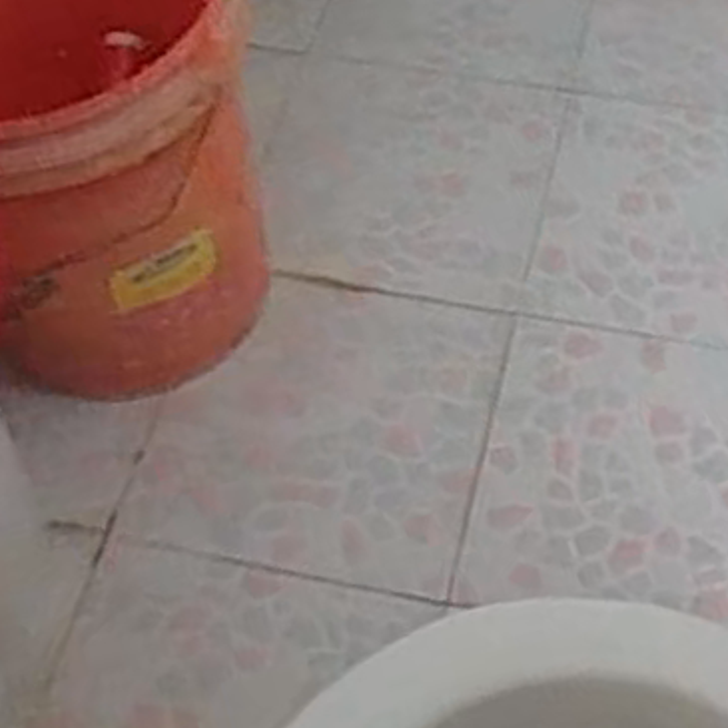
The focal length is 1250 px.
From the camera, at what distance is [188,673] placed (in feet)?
3.268

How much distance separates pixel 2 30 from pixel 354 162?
0.361 metres

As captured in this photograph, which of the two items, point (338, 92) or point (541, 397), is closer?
point (541, 397)

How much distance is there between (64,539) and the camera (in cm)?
105.0

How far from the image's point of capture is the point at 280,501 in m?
1.066

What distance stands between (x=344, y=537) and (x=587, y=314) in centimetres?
31.8

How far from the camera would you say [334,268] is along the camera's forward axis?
1204 millimetres

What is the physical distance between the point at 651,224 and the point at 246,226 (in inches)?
15.55

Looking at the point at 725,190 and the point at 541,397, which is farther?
the point at 725,190

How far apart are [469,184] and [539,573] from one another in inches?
16.66

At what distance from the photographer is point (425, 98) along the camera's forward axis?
132.1 cm

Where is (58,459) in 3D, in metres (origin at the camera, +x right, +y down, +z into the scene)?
(-0.255, 0.080, 1.077)

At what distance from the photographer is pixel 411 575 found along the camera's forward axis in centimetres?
102.7

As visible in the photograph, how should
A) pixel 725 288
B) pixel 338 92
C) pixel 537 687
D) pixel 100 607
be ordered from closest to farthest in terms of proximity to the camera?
pixel 537 687 < pixel 100 607 < pixel 725 288 < pixel 338 92

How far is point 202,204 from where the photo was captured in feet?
3.705

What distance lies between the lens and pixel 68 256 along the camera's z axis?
0.950 metres

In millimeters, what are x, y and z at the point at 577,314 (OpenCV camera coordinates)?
(201, -47, 1165)

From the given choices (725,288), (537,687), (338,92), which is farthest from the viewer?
(338,92)

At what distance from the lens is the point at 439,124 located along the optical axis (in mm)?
1298

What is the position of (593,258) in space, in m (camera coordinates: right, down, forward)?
(0.223, -0.102, 1.199)

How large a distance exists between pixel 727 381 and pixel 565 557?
232 mm

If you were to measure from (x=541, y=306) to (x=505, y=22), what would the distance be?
39.2 cm

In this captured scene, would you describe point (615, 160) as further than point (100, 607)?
Yes
